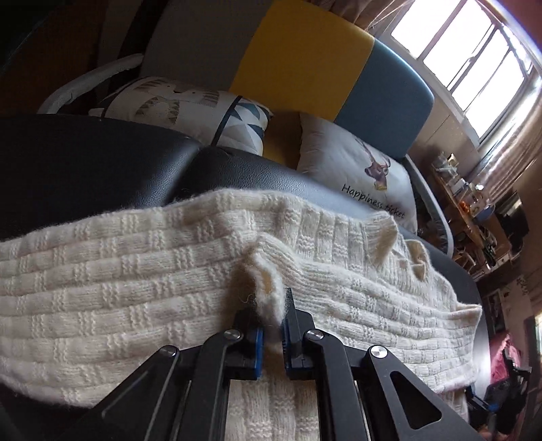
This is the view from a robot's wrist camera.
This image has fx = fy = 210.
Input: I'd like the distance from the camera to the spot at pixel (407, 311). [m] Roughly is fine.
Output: 0.17 metres
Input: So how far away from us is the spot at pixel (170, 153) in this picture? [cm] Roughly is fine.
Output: 18 centimetres
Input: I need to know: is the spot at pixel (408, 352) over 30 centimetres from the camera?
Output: no
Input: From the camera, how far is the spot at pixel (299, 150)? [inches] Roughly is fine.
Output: 25 inches
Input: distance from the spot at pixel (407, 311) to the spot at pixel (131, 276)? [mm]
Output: 233 millimetres
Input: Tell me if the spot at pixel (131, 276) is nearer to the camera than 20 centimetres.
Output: yes
